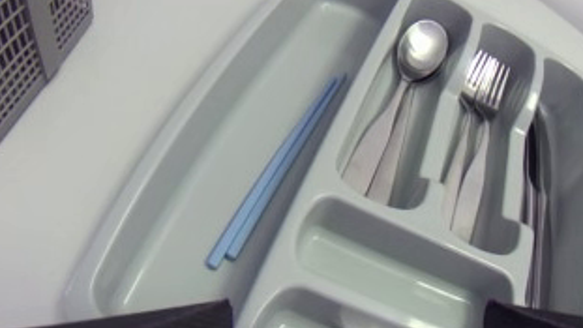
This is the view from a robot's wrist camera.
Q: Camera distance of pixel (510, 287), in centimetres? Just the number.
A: 20.7
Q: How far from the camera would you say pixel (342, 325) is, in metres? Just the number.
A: 0.208
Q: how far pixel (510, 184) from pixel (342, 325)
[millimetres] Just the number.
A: 161
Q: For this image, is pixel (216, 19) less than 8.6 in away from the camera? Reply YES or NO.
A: NO.
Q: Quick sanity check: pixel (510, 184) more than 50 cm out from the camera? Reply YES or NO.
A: NO.
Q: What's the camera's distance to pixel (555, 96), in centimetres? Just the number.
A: 34.7
